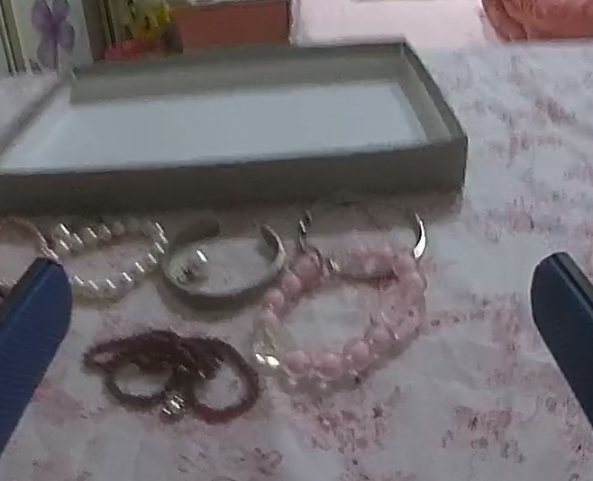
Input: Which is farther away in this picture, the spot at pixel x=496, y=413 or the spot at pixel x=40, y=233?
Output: the spot at pixel x=40, y=233
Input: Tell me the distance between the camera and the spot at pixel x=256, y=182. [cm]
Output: 32.8 cm
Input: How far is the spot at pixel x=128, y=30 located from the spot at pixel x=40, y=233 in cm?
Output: 217.5 cm
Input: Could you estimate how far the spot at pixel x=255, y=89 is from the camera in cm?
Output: 48.6 cm
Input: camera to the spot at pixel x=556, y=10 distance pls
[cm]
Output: 111.0 cm
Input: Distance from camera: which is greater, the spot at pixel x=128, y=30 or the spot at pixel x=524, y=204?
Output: the spot at pixel x=128, y=30
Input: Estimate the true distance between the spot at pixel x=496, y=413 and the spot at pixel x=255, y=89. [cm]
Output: 36.7 cm
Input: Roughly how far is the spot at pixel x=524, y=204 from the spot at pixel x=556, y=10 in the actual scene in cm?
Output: 104.9 cm
